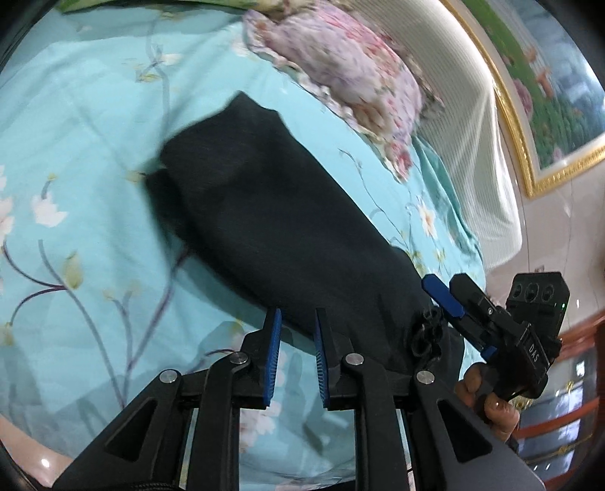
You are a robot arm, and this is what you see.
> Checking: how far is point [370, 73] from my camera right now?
12.8 in
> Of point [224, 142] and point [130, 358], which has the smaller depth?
Point [130, 358]
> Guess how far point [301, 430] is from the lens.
5.3 in
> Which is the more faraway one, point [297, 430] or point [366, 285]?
Point [366, 285]
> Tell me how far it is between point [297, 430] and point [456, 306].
7.3 in
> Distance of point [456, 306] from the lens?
7.5 in
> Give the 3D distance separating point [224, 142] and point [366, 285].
6.5 in
